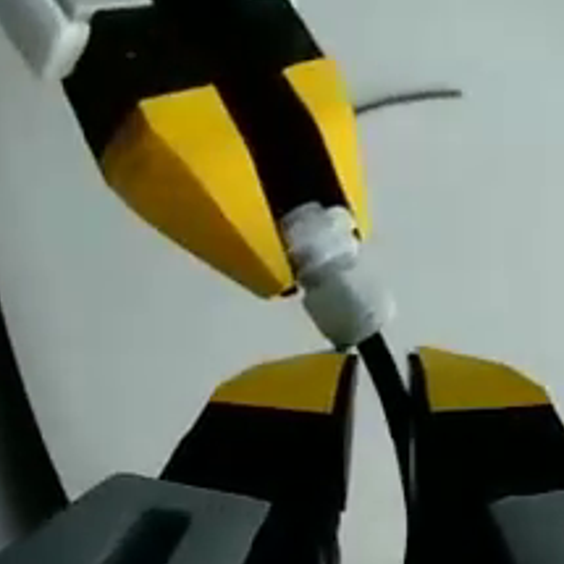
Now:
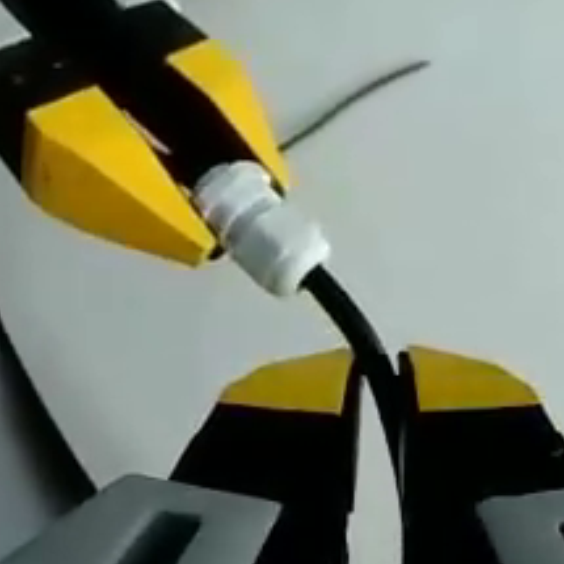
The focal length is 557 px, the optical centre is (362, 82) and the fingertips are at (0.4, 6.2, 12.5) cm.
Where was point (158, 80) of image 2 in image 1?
[272, 94]
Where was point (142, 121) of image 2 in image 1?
[249, 138]
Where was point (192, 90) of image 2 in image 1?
[303, 114]
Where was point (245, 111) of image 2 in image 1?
[345, 150]
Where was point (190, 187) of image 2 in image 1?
[280, 218]
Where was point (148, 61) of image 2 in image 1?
[265, 69]
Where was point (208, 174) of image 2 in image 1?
[300, 209]
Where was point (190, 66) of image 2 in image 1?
[303, 85]
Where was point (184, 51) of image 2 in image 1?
[300, 65]
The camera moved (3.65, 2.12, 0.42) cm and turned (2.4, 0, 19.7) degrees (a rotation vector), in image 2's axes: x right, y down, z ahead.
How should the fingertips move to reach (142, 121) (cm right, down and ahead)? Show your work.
In image 1: (249, 138)
Lens distortion: too large to triangulate
Depth by eye ≈ 14.4 cm
Right of the camera ≈ -6.0 cm
Down from the camera ≈ 1.1 cm
From the fingertips = (right, down, depth) - fingertips = (-6.0, 1.1, 14.4) - (0.4, 6.2, 12.5) = (-6.4, -5.1, 1.9) cm
Between the fingers? no
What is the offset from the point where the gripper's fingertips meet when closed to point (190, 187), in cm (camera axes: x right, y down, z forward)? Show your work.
In image 1: (280, 218)
Lens distortion: small
With the camera's turn undone = (280, 218) rotated by (-2.4, 0, -19.7) degrees = (334, 263)
Shift in x = 334 - 190 = 144 px
Pixels from centre = 334 - 362 = -28 px
Depth = (focal length · move right - pixels from centre · move ahead) / shift = (557 · 3.65 - (-28) · 0.42) / 144 = (2033.05 - (-11.76)) / 144 = 2044.81 / 144 = 14.2 cm
Right of the camera ≈ -4.6 cm
Down from the camera ≈ 2.8 cm
From the fingertips = (right, down, depth) - fingertips = (-4.6, 2.8, 14.2) - (0.4, 6.2, 12.5) = (-5.0, -3.4, 1.7) cm
Between the fingers? no
